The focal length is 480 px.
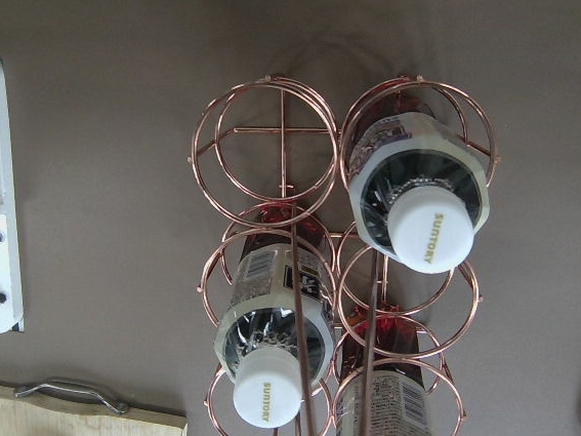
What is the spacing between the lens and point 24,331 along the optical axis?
469mm

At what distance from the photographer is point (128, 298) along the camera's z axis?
0.447m

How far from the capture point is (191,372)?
46.7cm

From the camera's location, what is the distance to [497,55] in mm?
355

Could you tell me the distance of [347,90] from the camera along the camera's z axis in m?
0.372

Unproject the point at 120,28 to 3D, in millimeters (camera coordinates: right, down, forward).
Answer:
(-133, -148, 372)

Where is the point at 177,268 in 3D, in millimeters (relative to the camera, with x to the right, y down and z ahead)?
(-102, 46, 433)

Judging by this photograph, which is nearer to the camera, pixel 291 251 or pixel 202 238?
pixel 291 251

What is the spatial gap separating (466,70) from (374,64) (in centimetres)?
6.9

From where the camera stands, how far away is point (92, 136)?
0.401 metres

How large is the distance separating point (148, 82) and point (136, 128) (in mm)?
39

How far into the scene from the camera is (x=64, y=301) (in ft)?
1.490

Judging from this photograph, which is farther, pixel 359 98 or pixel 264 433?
pixel 264 433

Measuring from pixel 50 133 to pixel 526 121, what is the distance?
387mm

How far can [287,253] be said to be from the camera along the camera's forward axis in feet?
1.143

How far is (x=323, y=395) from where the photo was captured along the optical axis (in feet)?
1.518

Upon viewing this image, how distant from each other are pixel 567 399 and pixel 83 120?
1.632 ft

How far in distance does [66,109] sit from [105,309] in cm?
18.6

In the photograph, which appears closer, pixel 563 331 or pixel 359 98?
pixel 359 98

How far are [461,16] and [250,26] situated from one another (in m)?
0.157

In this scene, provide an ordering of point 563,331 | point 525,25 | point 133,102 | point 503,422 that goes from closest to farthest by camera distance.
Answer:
point 525,25 < point 133,102 < point 563,331 < point 503,422

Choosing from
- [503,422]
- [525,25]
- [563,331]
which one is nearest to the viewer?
[525,25]

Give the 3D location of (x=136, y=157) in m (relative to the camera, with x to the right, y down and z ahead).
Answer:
(-0.130, -0.051, 0.404)
